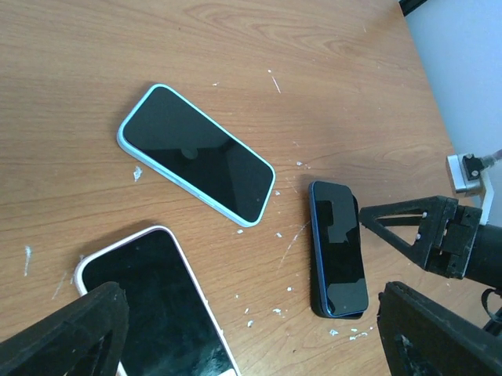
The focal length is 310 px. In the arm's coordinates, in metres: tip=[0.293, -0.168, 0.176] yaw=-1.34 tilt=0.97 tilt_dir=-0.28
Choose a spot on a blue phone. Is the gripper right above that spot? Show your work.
Blue phone: pixel (340, 295)
Spot straight below the gripper: (122, 304)
Gap right in the image ≈ 0.217 m
Gap up in the image ≈ 0.010 m
Image right, in the arm's axes = (cos(yaw), sin(yaw)) = (cos(-1.34), sin(-1.34)) = (0.229, -0.973)
Image up, in the arm's axes = (-sin(yaw), cos(yaw)) = (0.973, 0.229)
Move = gap right × image right + gap up × image up = 0.217 × (0.229, -0.973) + 0.010 × (0.973, 0.229) = (0.059, -0.209) m
Target = tip + move = (0.293, -0.168) + (0.059, -0.209) = (0.352, -0.377) m
Length of the move = √(0.059² + (-0.209)²) = 0.217 m
Lined up (within 0.02 m)? 0.217 ≥ 0.02, so no
